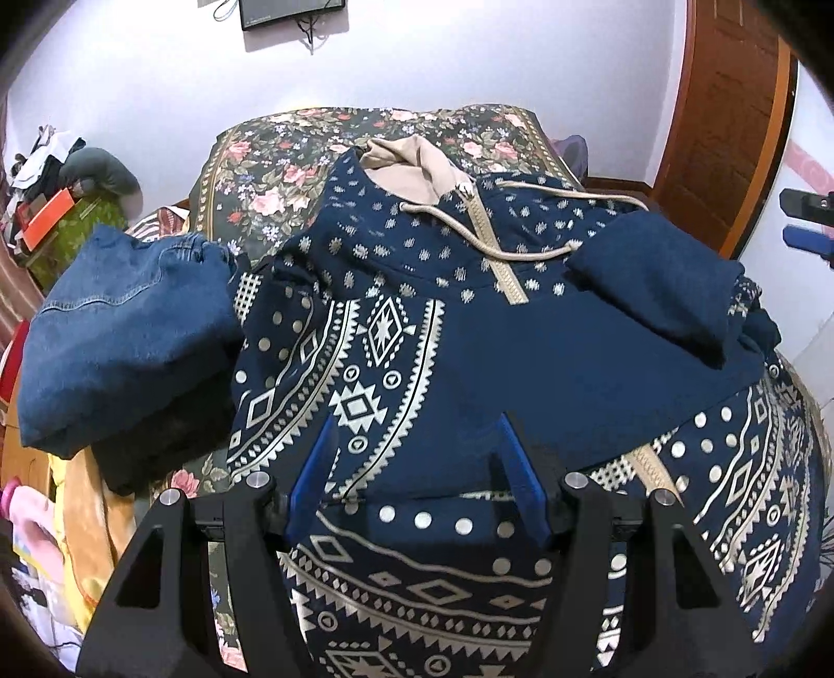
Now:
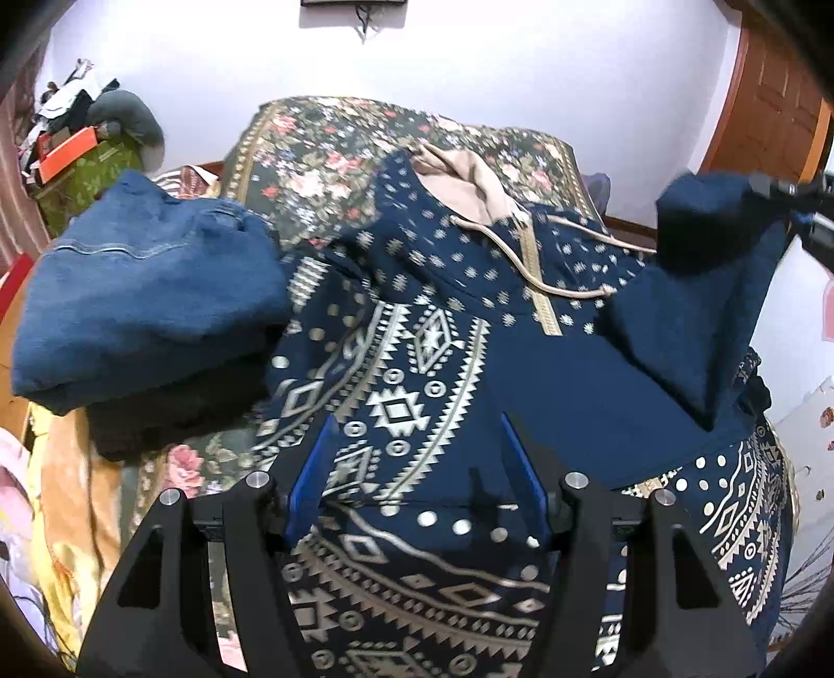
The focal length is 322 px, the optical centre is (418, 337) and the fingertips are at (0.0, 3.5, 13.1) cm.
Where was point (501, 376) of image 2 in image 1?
[460, 355]
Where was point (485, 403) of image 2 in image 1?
[446, 387]
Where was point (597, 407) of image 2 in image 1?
[572, 372]
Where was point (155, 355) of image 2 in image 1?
[135, 388]
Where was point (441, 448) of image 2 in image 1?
[399, 440]
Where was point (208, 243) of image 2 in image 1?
[171, 279]
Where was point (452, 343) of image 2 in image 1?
[403, 331]
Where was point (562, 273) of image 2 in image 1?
[522, 236]
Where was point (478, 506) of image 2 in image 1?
[439, 496]
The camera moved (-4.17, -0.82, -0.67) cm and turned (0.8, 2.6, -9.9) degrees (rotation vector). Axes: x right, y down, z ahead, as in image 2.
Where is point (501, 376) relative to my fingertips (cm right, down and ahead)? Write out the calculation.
Same point in image 1: (460, 355)
Lens distortion: small
With the camera's turn undone = (460, 355) rotated by (-0.8, -2.6, 9.9) degrees = (441, 365)
Shift in x = 441 - 501 = -60 px
Pixels from centre = 441 - 418 = 23 px
Depth = (focal length * move right - pixels from centre * move ahead) / shift = (322 * (-4.17) - 23 * (-0.67)) / (-60) = (-1342.74 - (-15.41)) / (-60) = -1327.33 / (-60) = 22.1 cm
Right of the camera ≈ 5.9 cm
Down from the camera ≈ 2.7 cm
Offset = (right, down, depth) - fingertips = (5.9, 2.7, 22.1) - (0.0, 3.5, 13.1) = (5.9, -0.8, 9.0) cm
Between the fingers? no
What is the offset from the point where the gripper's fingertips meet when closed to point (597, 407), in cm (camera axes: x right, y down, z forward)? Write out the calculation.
Same point in image 1: (572, 372)
Lens distortion: too large to triangulate
Estimated depth ≈ 19.2 cm
Right of the camera ≈ 12.3 cm
Down from the camera ≈ 4.8 cm
Offset = (right, down, depth) - fingertips = (12.3, 4.8, 19.2) - (0.0, 3.5, 13.1) = (12.3, 1.3, 6.1) cm
Between the fingers? no
